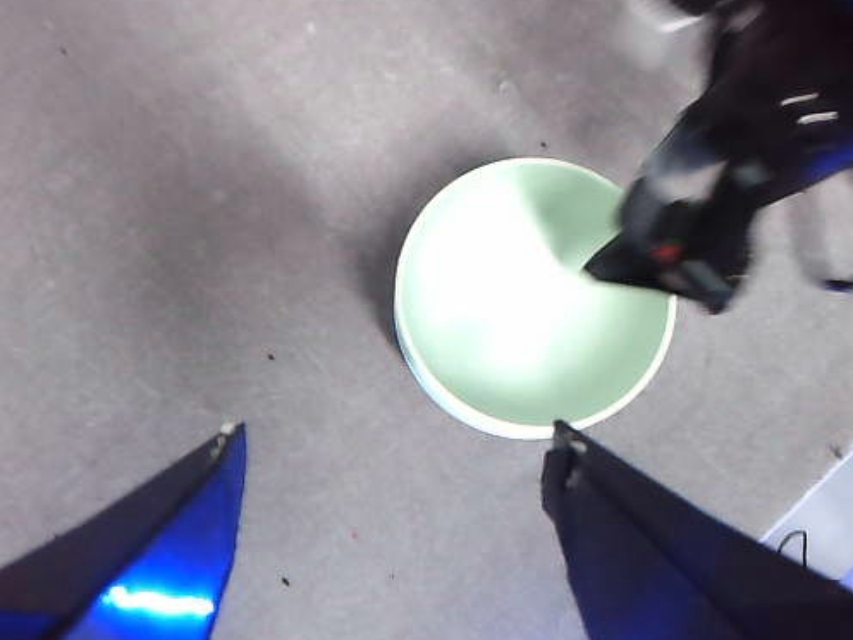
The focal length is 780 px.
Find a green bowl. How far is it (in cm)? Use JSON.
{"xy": [520, 343], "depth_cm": 45.3}
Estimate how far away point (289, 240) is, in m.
0.474
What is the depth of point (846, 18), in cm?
24.9
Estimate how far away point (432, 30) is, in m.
0.521
